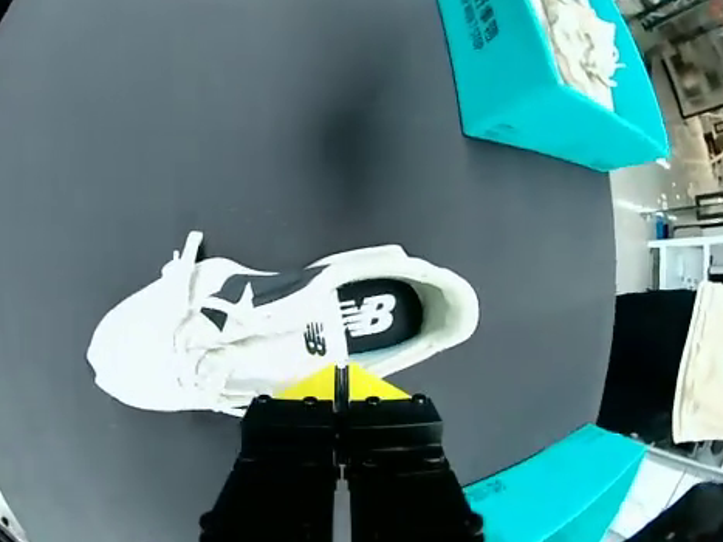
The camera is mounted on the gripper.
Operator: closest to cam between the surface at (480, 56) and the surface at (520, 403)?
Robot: The surface at (480, 56) is closer to the camera.
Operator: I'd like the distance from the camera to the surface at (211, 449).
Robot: Its depth is about 25.1 cm.
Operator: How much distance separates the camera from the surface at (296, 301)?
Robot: I'd say 18.2 cm.
